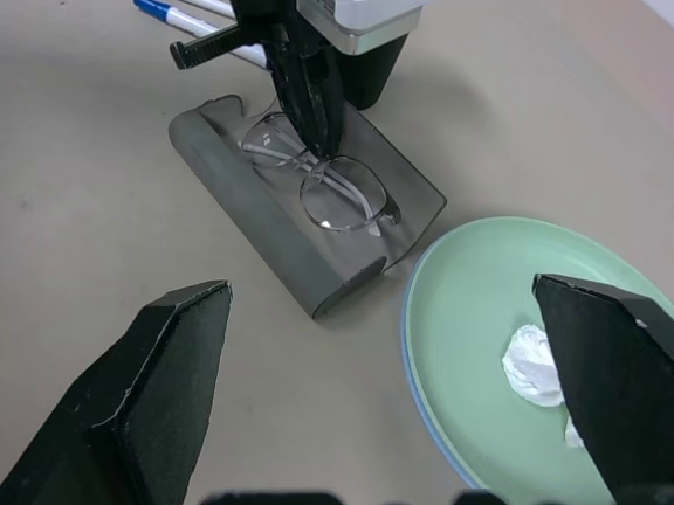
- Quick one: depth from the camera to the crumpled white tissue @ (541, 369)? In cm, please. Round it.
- 26 cm
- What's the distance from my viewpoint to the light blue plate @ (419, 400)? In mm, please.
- 227 mm
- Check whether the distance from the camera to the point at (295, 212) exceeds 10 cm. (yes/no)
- Yes
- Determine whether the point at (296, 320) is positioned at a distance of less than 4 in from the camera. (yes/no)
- No
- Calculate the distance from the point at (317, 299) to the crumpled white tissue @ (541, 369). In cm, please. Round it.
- 13 cm
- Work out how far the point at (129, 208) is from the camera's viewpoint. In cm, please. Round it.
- 27 cm
